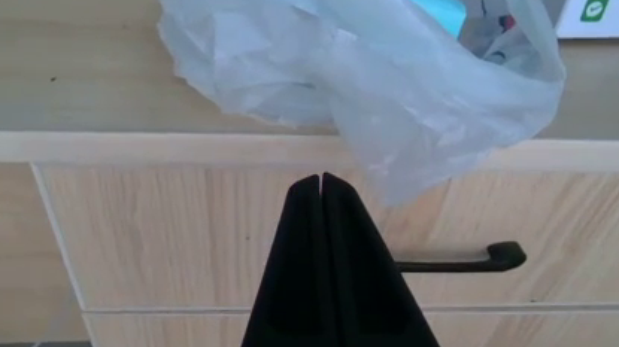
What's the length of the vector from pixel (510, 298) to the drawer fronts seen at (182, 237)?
Around 25.4 centimeters
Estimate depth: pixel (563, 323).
Around 40.1 centimeters
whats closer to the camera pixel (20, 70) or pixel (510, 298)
Pixel (20, 70)
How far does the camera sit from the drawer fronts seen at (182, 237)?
Around 30.7 centimeters
